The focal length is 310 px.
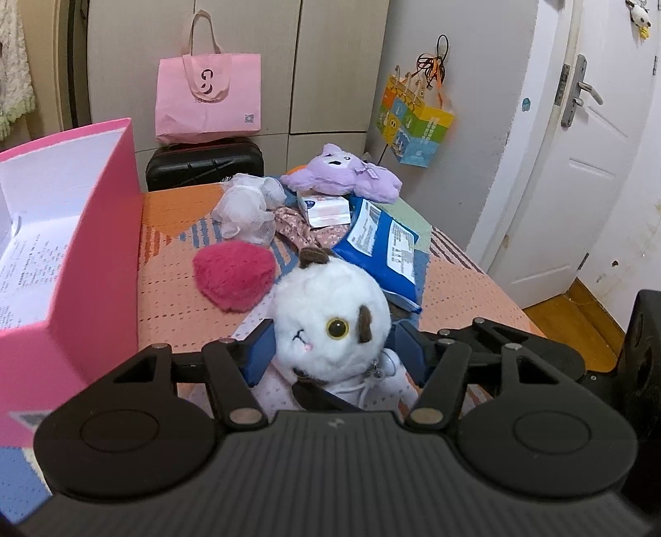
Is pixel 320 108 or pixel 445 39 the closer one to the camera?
pixel 445 39

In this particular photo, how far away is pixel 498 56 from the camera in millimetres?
576

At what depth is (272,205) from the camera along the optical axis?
0.291 m

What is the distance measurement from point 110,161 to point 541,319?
61.40 inches

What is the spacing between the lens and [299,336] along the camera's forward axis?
0.141 meters

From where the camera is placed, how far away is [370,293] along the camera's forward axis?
150mm

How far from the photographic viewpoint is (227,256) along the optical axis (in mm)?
218

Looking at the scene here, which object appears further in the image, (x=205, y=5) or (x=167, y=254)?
(x=205, y=5)

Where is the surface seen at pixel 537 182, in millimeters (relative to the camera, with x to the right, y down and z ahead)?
(572, -204, 712)

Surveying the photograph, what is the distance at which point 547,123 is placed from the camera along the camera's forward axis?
2.024 ft

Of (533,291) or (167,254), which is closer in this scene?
(167,254)

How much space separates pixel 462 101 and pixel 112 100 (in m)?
1.051

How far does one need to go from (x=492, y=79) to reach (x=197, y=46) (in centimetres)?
85.3

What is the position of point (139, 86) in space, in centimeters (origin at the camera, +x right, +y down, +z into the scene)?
(-60.1, -52.3, 70.7)

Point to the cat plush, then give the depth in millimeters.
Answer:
[331, 314], 140 millimeters

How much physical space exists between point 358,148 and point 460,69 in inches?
23.56

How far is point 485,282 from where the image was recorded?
0.299m

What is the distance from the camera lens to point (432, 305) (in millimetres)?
259
